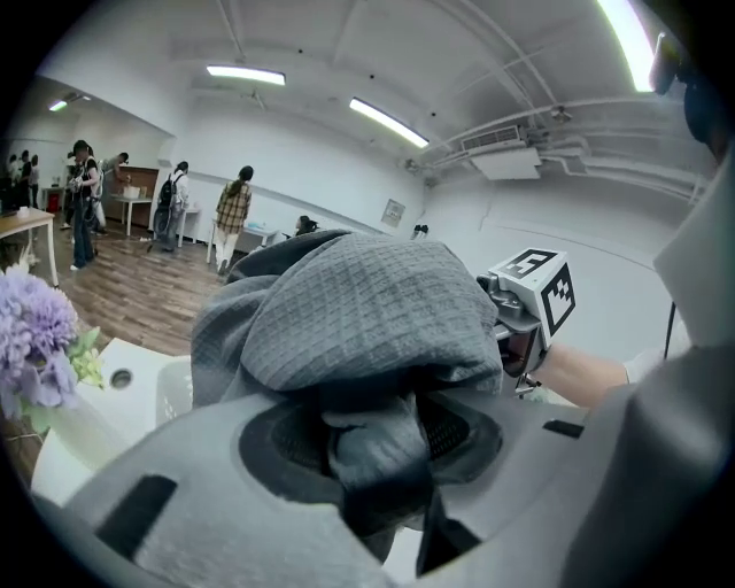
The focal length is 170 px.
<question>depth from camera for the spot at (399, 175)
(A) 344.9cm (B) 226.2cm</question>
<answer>A</answer>
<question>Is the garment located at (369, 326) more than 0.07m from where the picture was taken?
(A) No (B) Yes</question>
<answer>A</answer>
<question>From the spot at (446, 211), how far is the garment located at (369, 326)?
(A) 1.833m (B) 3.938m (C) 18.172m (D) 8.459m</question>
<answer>B</answer>
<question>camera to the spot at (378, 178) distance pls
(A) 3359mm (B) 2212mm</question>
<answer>A</answer>
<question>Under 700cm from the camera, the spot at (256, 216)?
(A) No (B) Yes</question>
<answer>B</answer>
